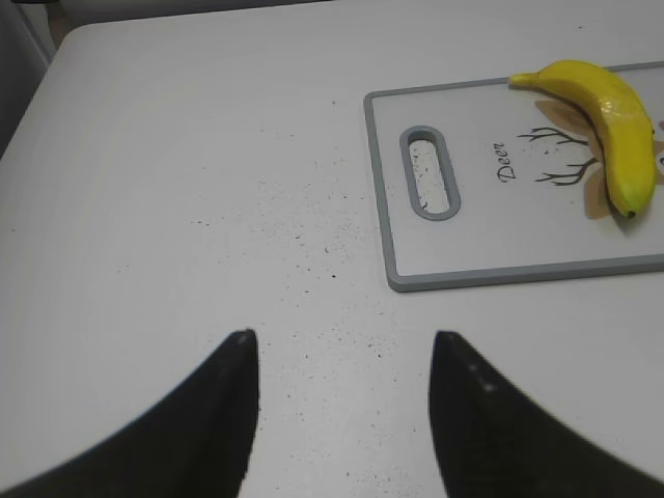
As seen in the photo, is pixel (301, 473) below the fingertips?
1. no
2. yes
2. yes
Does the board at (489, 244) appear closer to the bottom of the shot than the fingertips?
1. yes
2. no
2. no
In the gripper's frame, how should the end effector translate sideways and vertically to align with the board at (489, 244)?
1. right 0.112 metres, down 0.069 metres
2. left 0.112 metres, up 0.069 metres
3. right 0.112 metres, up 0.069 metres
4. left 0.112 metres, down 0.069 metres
1. right 0.112 metres, down 0.069 metres
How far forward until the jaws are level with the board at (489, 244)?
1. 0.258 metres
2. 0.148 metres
1. 0.258 metres
